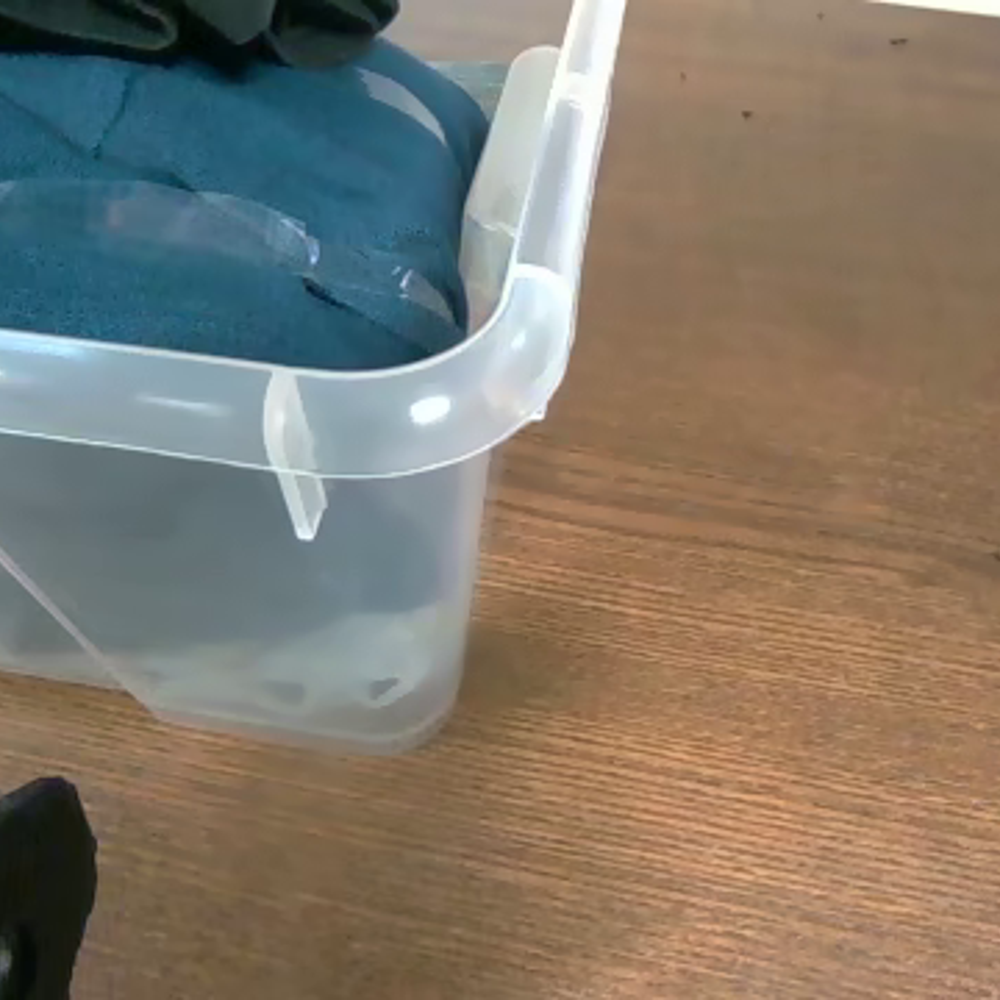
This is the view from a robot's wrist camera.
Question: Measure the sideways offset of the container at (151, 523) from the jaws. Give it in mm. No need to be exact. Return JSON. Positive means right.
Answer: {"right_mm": -63}

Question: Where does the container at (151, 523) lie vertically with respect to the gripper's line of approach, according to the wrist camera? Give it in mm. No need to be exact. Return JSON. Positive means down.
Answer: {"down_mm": -3}

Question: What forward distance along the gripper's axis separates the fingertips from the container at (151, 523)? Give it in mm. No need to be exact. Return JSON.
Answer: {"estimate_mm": 66}

